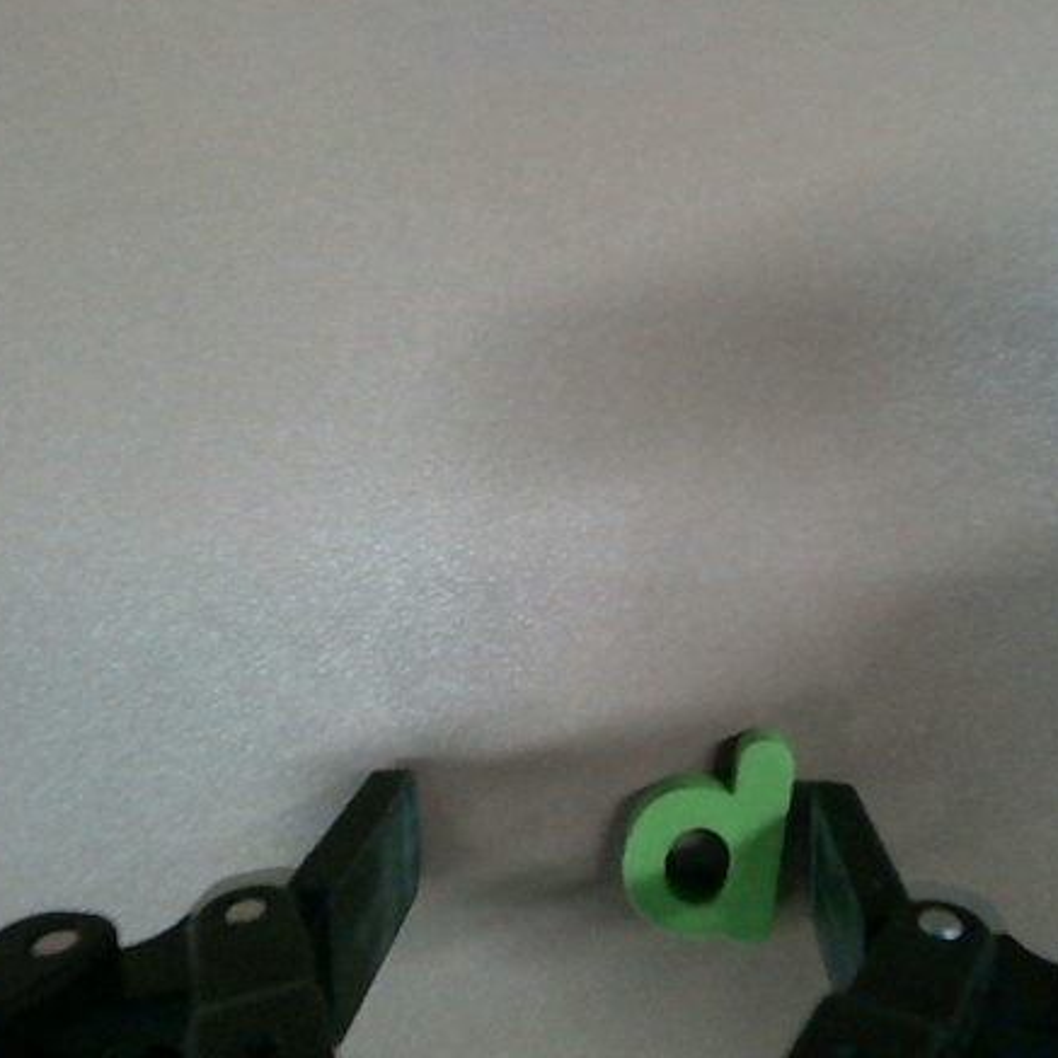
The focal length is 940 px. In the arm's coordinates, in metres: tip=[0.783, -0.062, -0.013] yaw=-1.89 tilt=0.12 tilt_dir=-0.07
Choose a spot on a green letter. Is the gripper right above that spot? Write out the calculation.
Green letter: pixel (713, 848)
Where the gripper would land: (612, 841)
Gap right in the image ≈ 0.018 m
Gap up in the image ≈ 0.003 m
Image right, in the arm's axes = (cos(yaw), sin(yaw)) = (cos(-1.89), sin(-1.89)) = (-0.314, -0.949)
Image up, in the arm's axes = (-sin(yaw), cos(yaw)) = (0.949, -0.314)
Move = gap right × image right + gap up × image up = 0.018 × (-0.314, -0.949) + 0.003 × (0.949, -0.314) = (-0.003, -0.018) m
Goal = tip + move = (0.783, -0.062) + (-0.003, -0.018) = (0.780, -0.080) m
Length of the move = √((-0.003)² + (-0.018)²) = 0.018 m
Lined up (within 0.02 m)? 0.018 < 0.02, so yes
